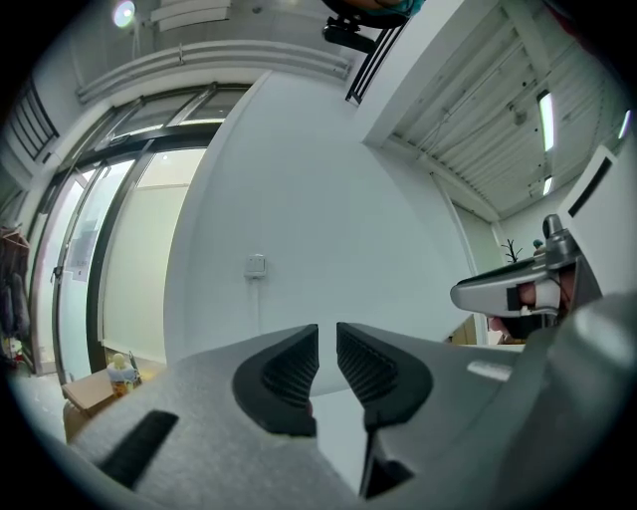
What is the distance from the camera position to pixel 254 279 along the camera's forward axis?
560 millimetres

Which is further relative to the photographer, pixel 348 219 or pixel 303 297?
pixel 348 219

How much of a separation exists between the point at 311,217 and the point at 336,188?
28.2cm

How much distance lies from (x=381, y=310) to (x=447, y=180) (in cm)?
215.1

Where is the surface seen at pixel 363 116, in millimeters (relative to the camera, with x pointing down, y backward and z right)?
(-1284, -1102, 389)

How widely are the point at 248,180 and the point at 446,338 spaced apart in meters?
1.58

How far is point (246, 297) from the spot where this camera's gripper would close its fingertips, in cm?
52.9

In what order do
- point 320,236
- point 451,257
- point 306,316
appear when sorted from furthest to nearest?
point 451,257, point 320,236, point 306,316

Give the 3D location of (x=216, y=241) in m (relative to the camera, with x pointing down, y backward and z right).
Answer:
(-0.042, -0.550, -0.444)

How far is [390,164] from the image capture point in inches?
47.07

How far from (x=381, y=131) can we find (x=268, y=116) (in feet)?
3.19

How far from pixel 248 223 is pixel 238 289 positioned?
0.943 feet

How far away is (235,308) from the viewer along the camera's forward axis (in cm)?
50.0

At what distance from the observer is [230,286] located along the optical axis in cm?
51.9

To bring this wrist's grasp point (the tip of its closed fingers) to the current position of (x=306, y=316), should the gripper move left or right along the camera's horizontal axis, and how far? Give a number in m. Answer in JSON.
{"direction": "left", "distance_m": 0.075}

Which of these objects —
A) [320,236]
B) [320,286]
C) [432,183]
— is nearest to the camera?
[320,286]

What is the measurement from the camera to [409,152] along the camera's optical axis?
1296 mm

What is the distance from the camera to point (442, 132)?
115.9 cm

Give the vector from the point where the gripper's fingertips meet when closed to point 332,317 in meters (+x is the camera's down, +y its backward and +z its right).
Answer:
(0.227, -0.498, 0.036)

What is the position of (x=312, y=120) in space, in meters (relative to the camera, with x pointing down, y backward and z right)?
(-1.166, -1.073, -0.093)

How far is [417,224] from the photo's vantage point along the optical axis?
102.5cm

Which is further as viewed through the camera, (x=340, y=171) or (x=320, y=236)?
(x=340, y=171)

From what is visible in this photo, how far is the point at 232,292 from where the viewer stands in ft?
1.69

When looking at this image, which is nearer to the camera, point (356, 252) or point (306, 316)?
point (306, 316)

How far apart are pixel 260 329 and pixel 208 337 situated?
201mm

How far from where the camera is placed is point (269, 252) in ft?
2.01

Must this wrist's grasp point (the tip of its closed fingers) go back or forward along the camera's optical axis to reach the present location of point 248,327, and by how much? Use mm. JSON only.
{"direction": "forward", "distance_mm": 382}
